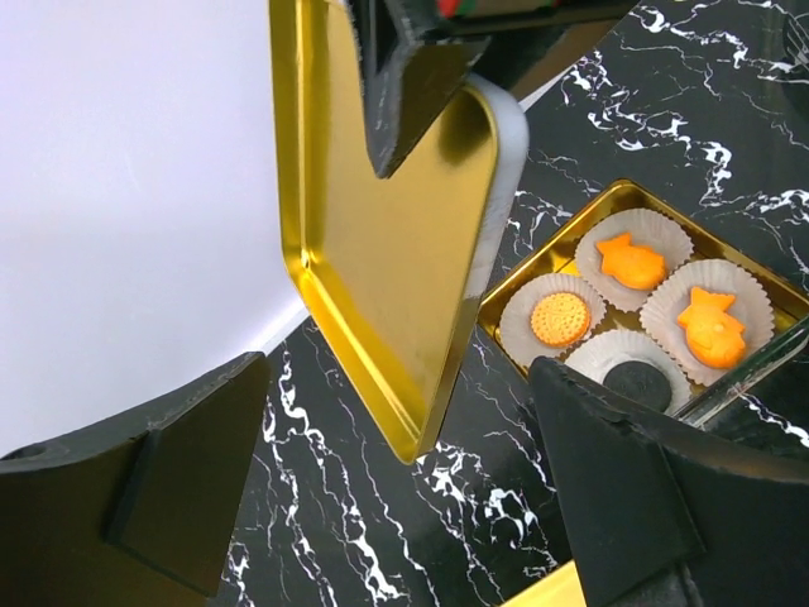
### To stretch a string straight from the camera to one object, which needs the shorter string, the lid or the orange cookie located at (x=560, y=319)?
The lid

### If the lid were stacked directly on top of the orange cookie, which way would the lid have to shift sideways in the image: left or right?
Right

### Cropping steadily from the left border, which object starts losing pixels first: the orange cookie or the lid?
The lid

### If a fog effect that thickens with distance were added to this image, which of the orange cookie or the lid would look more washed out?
The orange cookie

